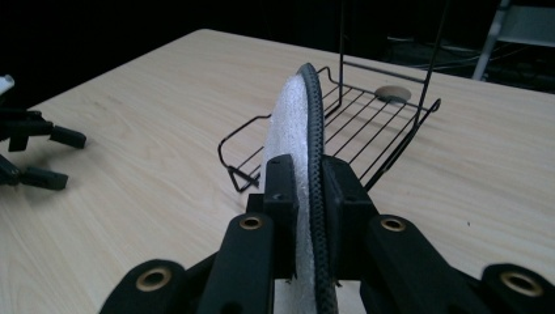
The range from the camera to the small round disc at (x=393, y=93) is 16 inches.
The straight-line distance between the rack at (x=367, y=118) and pixel (x=110, y=174) is 13 inches.
Relative to the camera, the rack at (x=367, y=118) sits at a depth of 14 inches.
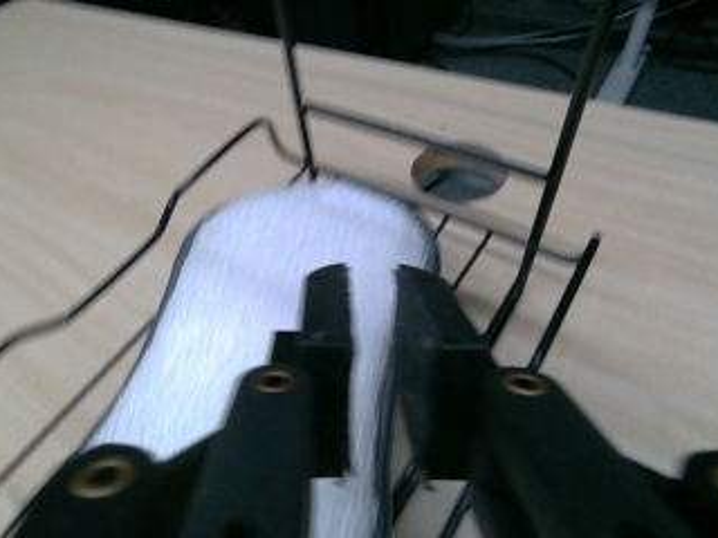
The range from the camera to pixel (x=496, y=30) is 55 inches.
The straight-line distance between pixel (x=416, y=225) and pixel (x=640, y=283) is 4 inches.
Relative to the camera, pixel (x=416, y=225) sits at a depth of 7 inches.
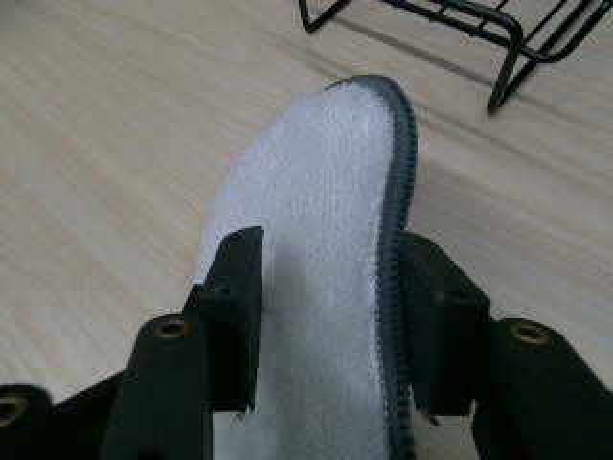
The range from the camera to the insole at (x=328, y=221) is 4 inches.
The straight-line distance between the insole at (x=328, y=221) and pixel (x=401, y=66) is 5 inches.
Relative to the camera, pixel (x=351, y=367) sits at a depth of 3 inches.
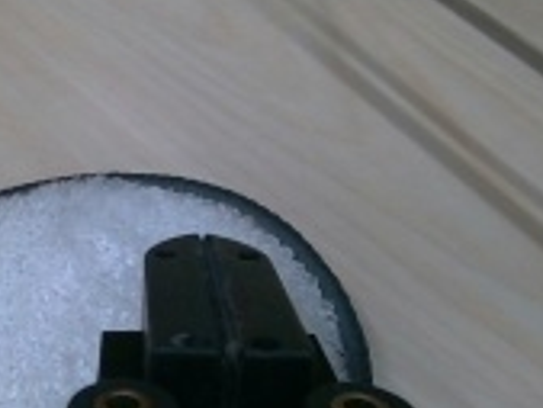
The range from the camera to pixel (x=69, y=110) is 6 inches.
The straight-line distance between pixel (x=445, y=252) and pixel (x=220, y=290) is 3 inches.
Relative to the camera, pixel (x=117, y=406) sits at a depth of 3 inches.
